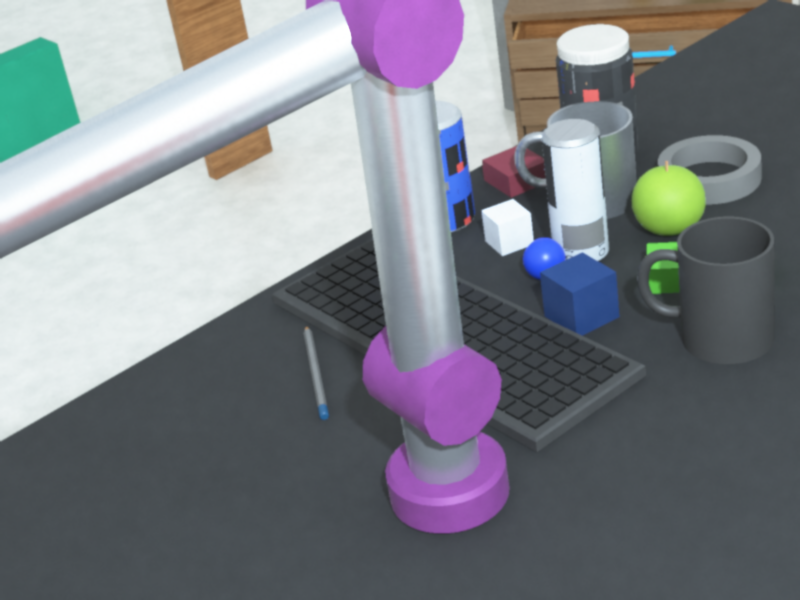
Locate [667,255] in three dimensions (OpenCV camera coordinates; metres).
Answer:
(0.225, -0.037, 1.218)

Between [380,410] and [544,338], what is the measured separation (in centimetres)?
15.7

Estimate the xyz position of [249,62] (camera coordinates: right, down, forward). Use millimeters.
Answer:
(-93, -147, 895)

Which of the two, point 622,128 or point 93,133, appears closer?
point 93,133

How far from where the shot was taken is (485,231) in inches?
56.52

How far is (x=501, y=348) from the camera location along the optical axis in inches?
49.40

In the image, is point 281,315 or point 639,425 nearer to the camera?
point 639,425

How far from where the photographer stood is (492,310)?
1.311 m

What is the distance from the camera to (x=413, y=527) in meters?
1.096

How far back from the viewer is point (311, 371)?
4.229ft

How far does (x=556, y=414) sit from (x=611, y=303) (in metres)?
0.159

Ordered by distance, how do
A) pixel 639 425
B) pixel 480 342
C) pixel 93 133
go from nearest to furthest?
pixel 93 133 → pixel 639 425 → pixel 480 342

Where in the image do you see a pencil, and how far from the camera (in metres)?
(316, 374), 1.279 metres

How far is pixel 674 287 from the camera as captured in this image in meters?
1.316

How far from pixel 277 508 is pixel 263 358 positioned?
0.215 metres

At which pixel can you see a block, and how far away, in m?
(507,227), 1.404 m

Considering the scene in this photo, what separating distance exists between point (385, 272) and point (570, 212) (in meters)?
0.389

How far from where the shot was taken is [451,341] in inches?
40.42

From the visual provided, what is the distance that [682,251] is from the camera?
3.912ft
